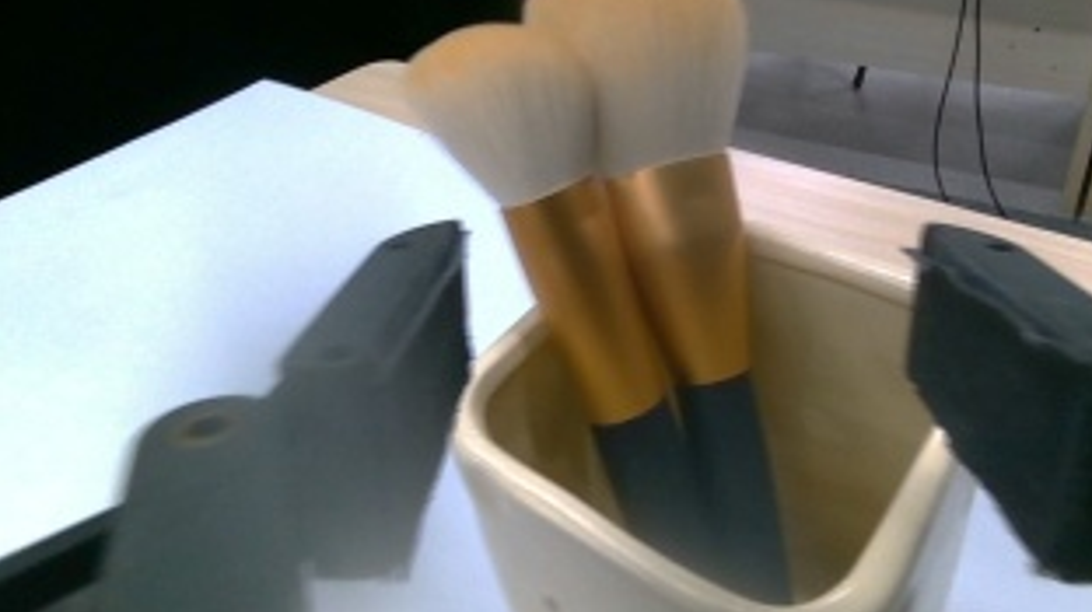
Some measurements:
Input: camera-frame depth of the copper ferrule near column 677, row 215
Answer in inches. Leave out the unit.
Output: 6.0
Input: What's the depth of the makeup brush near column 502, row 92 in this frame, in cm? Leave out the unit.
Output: 13.2
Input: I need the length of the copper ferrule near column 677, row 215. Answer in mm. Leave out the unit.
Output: 45
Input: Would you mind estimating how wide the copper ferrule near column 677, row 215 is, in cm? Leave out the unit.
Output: 2.3
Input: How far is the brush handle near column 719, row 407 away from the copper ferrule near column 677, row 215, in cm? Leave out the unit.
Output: 4.0
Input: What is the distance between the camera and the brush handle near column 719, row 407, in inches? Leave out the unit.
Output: 6.1
